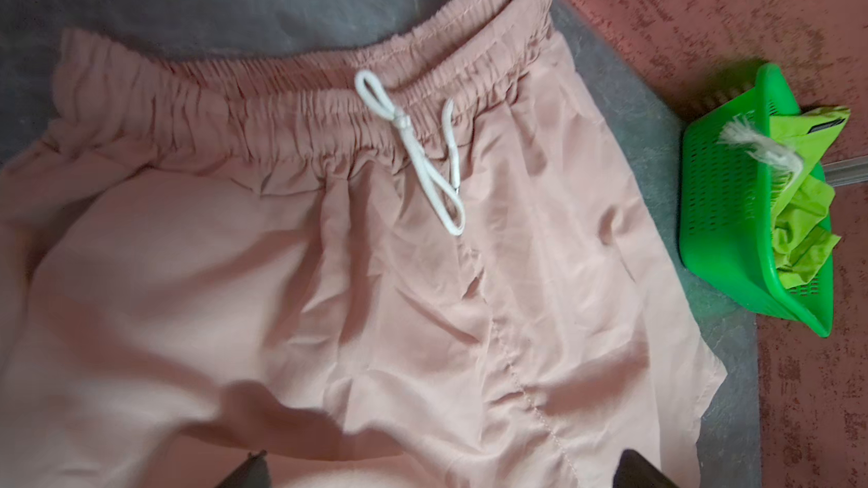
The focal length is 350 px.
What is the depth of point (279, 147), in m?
0.176
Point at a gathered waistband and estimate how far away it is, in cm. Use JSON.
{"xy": [258, 109], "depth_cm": 17.1}
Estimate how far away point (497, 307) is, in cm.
24.5
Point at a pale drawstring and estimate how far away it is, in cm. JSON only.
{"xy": [372, 94], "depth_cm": 20.0}
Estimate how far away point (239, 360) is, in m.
0.157
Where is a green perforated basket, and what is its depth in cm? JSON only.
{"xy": [725, 226], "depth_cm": 40.3}
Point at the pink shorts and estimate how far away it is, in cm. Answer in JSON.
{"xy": [230, 295], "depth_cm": 15.4}
